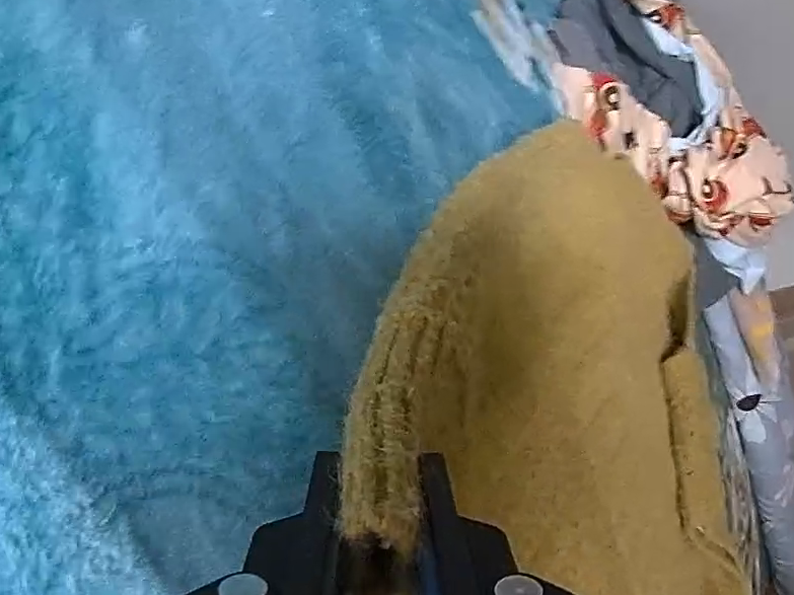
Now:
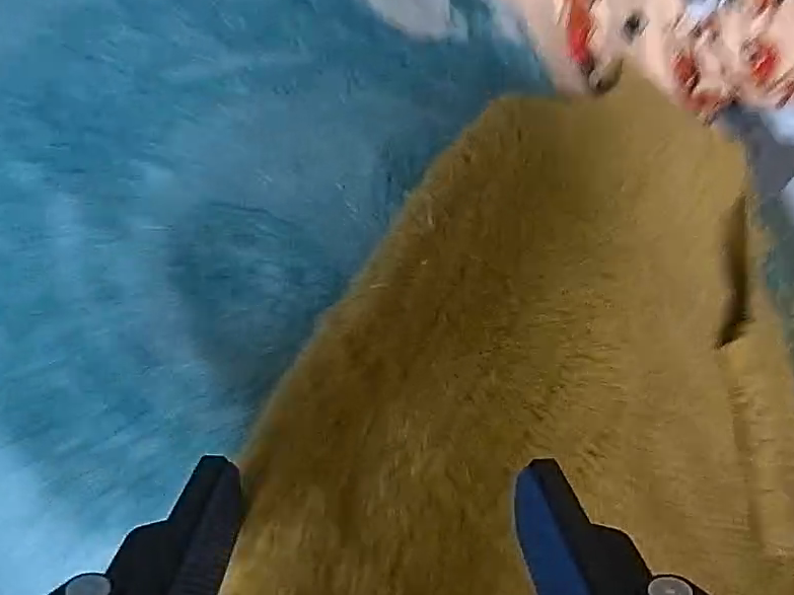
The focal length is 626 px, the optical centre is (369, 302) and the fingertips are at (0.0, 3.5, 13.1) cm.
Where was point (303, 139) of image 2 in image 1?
[465, 88]
